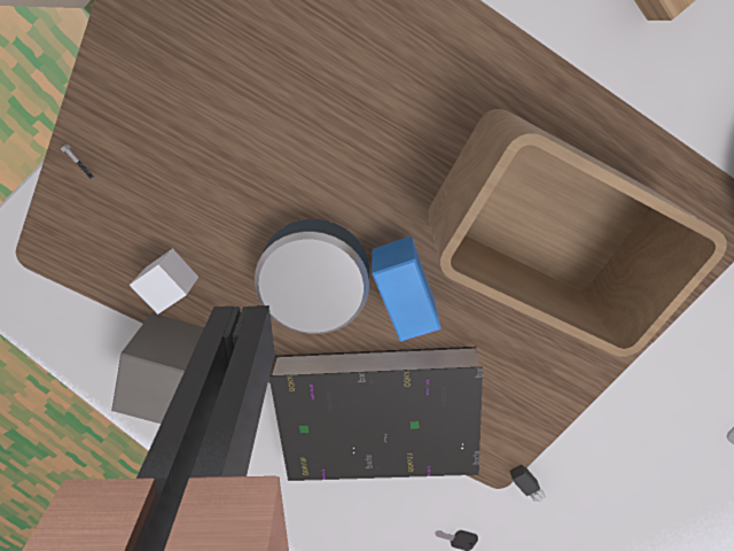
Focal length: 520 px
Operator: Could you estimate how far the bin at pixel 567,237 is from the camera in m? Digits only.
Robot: 0.399
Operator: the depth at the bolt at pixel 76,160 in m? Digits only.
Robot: 0.376
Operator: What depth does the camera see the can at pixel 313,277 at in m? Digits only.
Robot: 0.381
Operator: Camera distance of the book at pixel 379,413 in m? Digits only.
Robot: 0.443
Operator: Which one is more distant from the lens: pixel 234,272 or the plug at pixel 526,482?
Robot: plug at pixel 526,482
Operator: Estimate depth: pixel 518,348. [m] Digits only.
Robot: 0.447
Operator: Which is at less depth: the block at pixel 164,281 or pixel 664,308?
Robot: pixel 664,308
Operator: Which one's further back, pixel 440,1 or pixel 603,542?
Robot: pixel 603,542
